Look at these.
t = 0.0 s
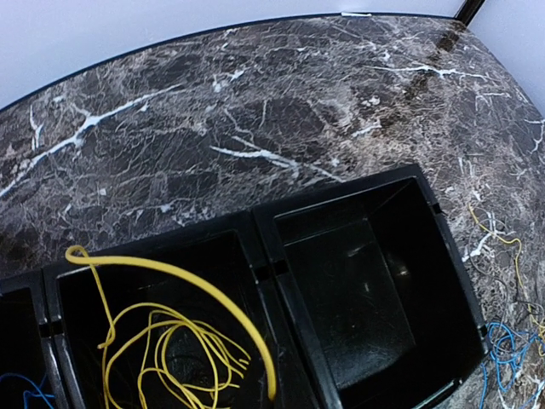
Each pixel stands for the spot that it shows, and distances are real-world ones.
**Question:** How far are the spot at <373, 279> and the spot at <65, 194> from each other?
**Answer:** 27.6 cm

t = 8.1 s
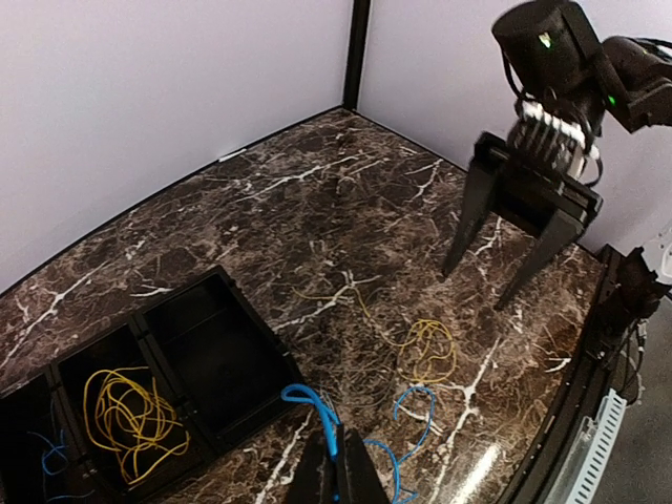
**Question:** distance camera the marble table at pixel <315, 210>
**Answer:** 60.2 cm

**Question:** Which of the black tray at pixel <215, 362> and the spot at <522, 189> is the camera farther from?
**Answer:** the black tray at pixel <215, 362>

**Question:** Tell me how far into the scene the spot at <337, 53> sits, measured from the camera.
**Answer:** 77.7 cm

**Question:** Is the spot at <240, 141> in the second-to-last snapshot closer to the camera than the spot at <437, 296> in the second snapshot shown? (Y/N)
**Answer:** Y

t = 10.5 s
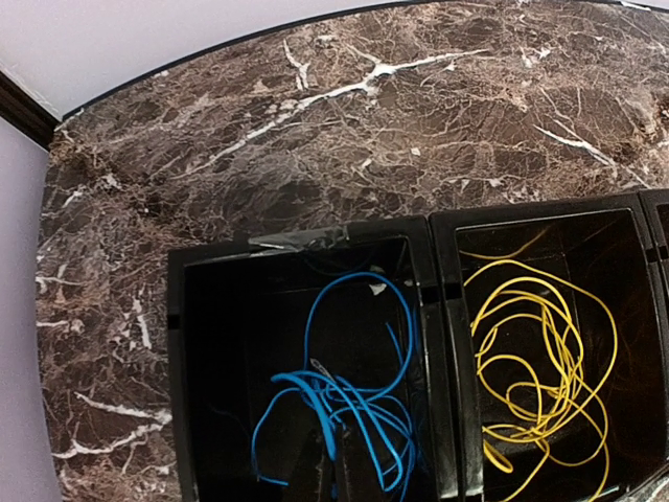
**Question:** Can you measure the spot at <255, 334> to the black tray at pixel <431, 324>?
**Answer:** 12.3 cm

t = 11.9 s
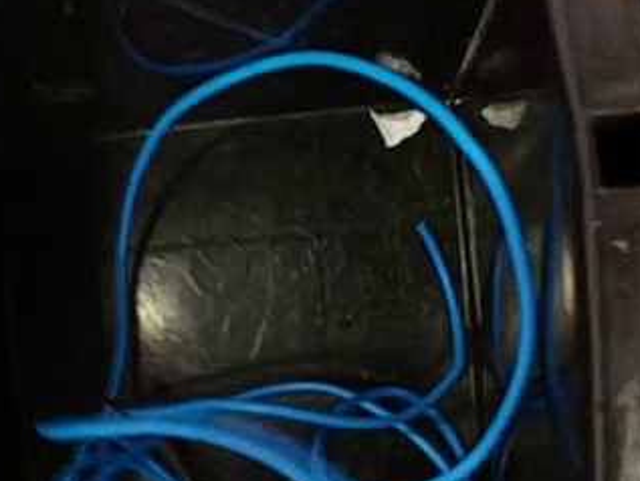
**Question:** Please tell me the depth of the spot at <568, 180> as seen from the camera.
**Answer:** 6.1 cm

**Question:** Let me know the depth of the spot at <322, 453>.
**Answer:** 13.6 cm

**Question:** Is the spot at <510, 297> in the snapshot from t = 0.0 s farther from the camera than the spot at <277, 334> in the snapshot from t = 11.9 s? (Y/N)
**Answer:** Y

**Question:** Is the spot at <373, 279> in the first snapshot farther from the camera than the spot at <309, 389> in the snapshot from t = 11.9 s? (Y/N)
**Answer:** Y

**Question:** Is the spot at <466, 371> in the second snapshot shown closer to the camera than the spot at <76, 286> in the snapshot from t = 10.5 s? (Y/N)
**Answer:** N

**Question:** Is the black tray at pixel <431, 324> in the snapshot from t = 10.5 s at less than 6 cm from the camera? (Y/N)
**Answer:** N

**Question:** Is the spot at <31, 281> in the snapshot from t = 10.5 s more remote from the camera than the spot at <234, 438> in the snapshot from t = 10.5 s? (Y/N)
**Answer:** Y

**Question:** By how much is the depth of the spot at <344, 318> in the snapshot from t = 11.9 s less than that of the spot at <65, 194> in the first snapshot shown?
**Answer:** 8.4 cm

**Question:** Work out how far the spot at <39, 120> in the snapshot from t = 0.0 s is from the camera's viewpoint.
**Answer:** 24.5 cm

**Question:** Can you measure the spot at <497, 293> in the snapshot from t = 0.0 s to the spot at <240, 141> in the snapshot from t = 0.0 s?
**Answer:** 31.3 cm

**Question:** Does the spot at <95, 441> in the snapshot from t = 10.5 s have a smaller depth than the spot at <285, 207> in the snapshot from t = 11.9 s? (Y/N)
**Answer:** N

